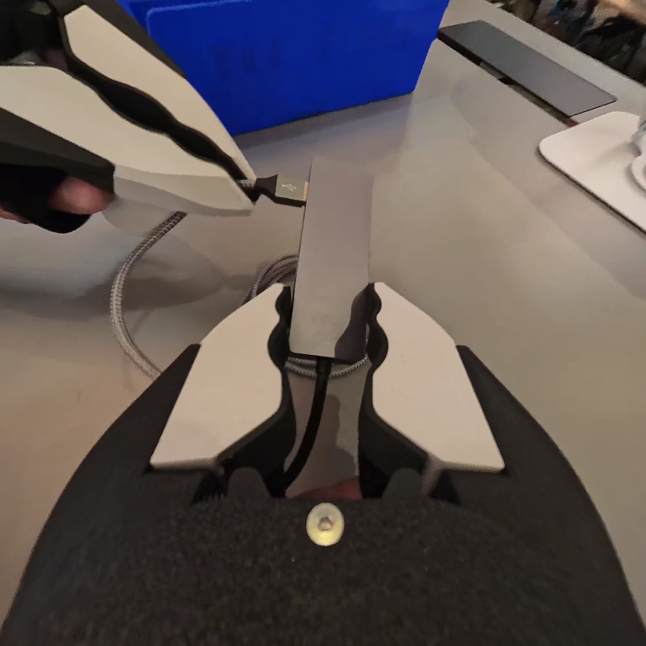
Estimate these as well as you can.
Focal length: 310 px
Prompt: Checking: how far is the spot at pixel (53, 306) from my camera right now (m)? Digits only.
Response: 0.212

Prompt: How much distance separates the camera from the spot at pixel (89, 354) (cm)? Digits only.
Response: 19.7

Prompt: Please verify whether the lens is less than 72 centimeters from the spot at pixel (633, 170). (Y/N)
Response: Y

